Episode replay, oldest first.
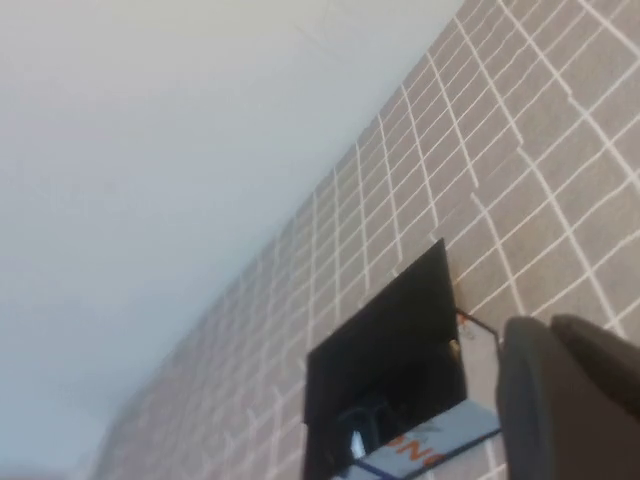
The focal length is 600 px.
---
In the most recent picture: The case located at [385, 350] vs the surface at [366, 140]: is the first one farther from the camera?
No

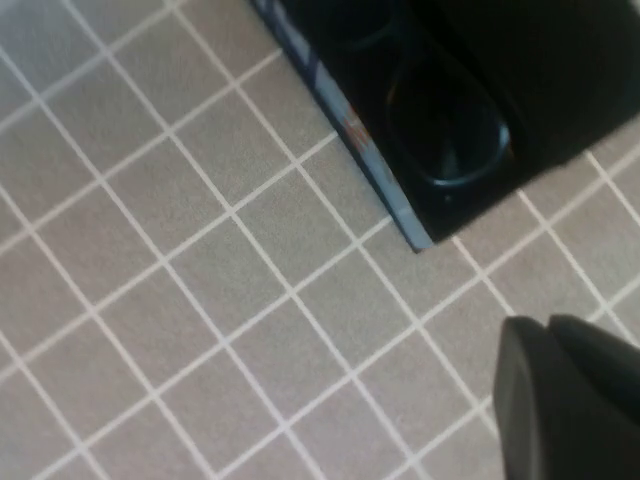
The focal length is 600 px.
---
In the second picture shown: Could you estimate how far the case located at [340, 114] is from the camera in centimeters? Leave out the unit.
28.0

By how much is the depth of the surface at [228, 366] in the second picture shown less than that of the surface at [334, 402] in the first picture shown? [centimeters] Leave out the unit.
17.6

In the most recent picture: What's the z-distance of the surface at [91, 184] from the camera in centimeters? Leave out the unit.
28.8

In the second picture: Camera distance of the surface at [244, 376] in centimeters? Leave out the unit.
28.5

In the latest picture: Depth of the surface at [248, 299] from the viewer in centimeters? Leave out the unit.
28.7

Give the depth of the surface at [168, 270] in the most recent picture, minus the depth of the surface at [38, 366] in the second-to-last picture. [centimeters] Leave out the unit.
-88.6

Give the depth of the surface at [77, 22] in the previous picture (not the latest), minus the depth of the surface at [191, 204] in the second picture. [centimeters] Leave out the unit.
49.1

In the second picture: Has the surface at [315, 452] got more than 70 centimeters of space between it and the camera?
No

